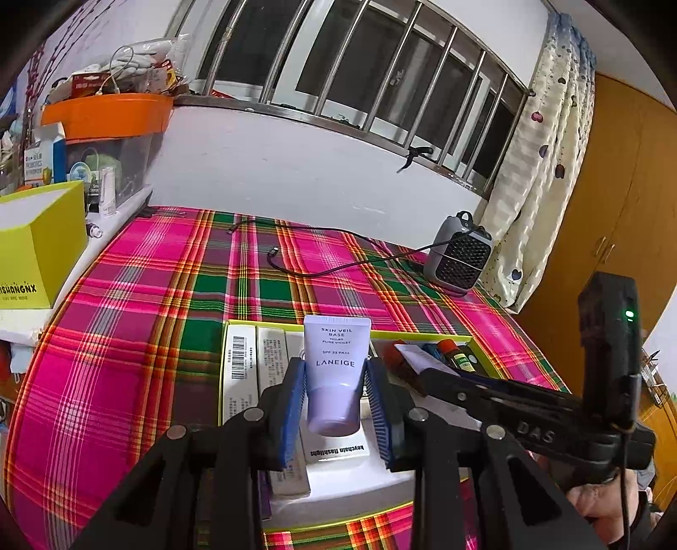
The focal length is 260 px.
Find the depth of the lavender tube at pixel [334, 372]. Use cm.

11.3 cm

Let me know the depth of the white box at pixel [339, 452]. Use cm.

13.7 cm

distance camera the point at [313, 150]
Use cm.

59.2 cm

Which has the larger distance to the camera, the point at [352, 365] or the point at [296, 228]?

the point at [296, 228]

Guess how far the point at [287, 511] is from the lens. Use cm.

11.9 cm

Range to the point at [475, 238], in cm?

41.5 cm

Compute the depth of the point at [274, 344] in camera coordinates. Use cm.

19.0 cm

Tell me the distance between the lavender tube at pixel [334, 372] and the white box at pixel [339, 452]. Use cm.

6.4 cm

